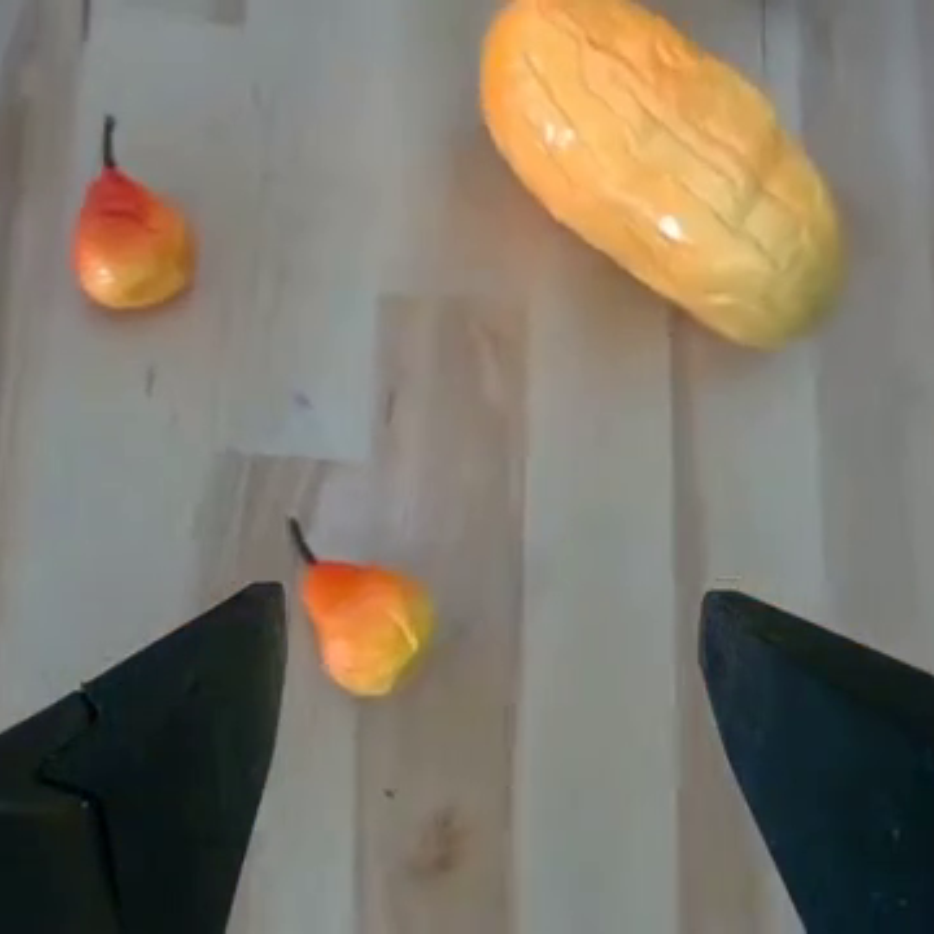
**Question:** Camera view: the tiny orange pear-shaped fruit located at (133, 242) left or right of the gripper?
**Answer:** Left

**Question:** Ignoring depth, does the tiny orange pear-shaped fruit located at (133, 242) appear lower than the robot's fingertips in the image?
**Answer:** No

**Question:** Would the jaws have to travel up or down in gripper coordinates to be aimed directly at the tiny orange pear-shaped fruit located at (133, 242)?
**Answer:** Up

